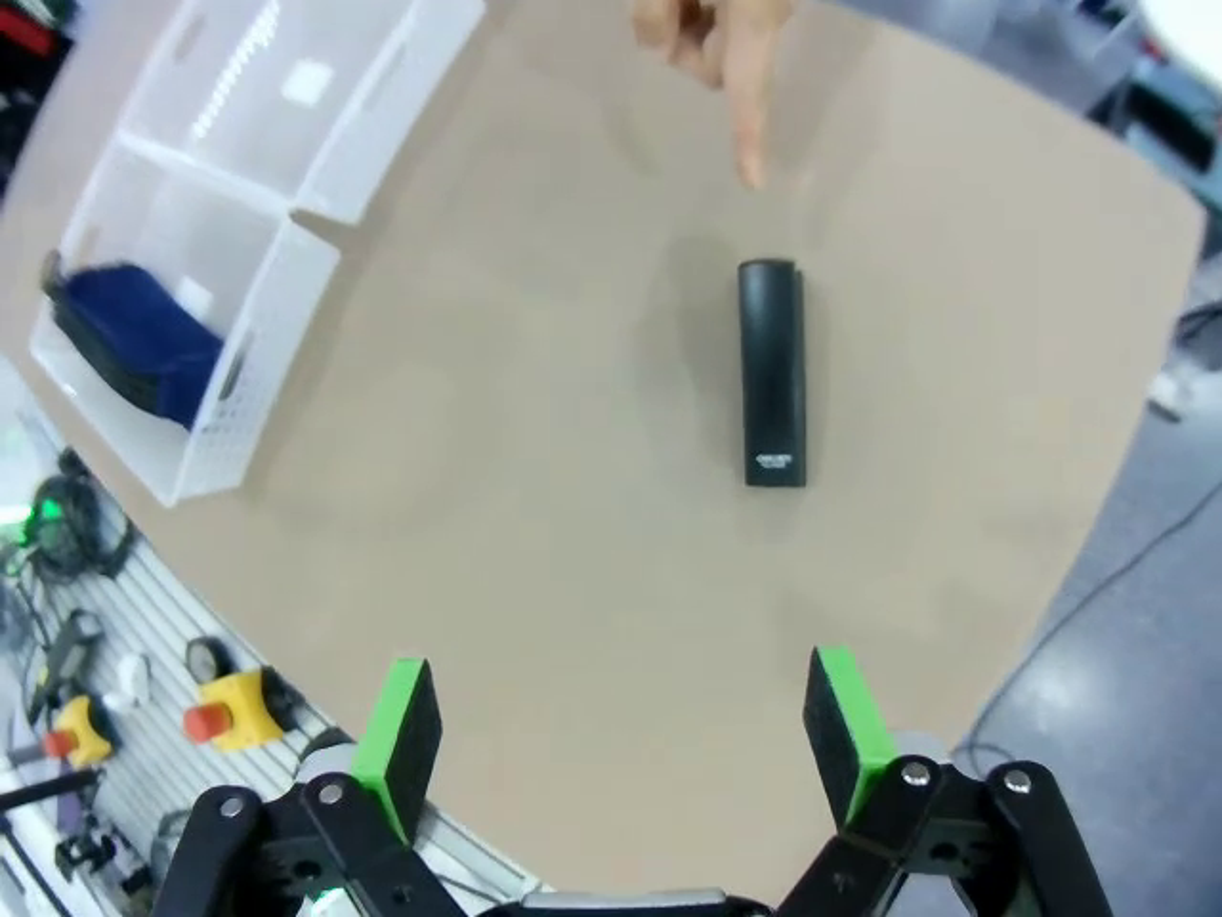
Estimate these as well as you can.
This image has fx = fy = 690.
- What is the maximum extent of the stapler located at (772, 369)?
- Roughly 11.2 cm
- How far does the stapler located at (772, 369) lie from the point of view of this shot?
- Roughly 32.4 cm
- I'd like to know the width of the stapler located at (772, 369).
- Roughly 3.1 cm
